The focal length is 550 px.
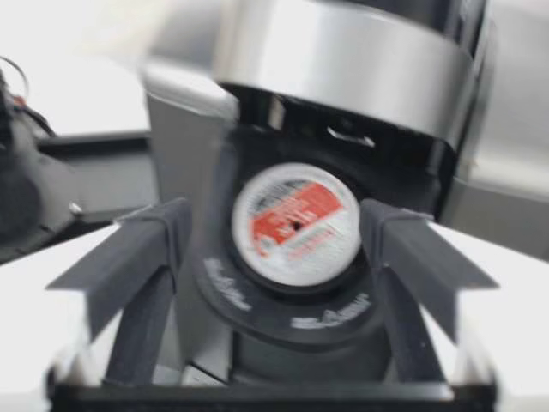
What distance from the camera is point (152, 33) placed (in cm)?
81.0

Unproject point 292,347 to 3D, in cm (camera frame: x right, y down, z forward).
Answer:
(0.9, 5.5, 22.4)

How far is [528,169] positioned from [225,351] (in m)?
0.245

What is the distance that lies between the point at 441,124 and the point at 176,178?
17.1 cm

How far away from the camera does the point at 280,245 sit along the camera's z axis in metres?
0.227

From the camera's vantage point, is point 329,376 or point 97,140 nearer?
point 329,376

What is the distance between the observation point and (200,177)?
0.317 meters

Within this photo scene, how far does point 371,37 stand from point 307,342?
4.72 inches

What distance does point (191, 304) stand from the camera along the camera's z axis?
383 mm

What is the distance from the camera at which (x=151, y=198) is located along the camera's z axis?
2.079 feet

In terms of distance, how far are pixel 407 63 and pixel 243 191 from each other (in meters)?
0.084

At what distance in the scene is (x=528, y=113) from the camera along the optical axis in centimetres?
28.4

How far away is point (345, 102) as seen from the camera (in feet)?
0.625

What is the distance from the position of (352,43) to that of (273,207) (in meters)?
0.074

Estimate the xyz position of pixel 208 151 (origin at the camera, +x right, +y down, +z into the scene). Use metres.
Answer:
(-0.036, -0.035, 0.304)

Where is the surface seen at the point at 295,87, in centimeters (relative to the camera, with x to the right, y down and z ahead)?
(0.8, -4.4, 19.2)

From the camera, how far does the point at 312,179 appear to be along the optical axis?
22.3cm

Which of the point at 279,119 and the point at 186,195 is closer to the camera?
the point at 279,119

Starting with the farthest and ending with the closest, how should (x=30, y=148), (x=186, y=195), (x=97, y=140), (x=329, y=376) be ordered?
(x=97, y=140)
(x=30, y=148)
(x=329, y=376)
(x=186, y=195)

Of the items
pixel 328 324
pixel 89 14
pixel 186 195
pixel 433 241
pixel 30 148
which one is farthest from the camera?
pixel 89 14

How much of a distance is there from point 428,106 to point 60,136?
583 mm

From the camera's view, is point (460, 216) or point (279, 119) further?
point (460, 216)

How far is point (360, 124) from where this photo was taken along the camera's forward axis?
0.231 metres
